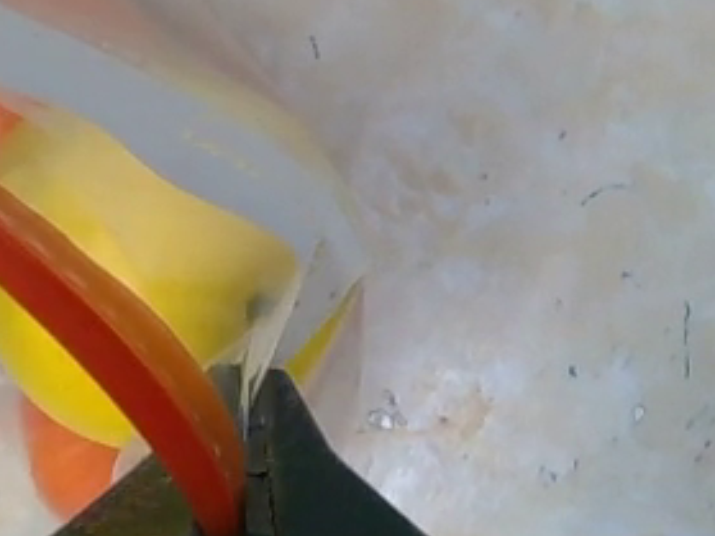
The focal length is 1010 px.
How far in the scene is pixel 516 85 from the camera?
1.055ft

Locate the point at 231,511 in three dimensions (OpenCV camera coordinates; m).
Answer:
(-0.011, 0.022, 0.090)

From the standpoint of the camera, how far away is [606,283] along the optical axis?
33.0 cm

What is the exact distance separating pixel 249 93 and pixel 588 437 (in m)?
0.15

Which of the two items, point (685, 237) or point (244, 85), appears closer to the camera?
point (244, 85)

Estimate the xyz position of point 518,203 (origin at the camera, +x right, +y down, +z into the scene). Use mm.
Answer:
(51, -21, 325)

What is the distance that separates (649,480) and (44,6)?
245 mm

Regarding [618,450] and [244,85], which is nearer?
[244,85]

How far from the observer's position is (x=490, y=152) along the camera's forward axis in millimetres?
322

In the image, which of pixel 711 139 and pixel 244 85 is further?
pixel 711 139

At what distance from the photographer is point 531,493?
33.2 cm

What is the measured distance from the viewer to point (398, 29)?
316mm

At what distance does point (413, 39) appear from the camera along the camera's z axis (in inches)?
12.46

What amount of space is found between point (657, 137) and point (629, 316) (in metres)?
0.06

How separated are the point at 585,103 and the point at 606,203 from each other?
3.3cm

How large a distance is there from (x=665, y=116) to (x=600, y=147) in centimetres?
2.3

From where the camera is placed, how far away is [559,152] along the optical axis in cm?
32.5

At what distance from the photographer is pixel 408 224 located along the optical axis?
1.052ft

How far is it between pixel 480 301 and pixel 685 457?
0.09 meters

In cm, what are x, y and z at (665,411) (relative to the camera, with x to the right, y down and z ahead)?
(9.9, 4.6, 33.6)

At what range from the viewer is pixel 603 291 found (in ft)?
1.08
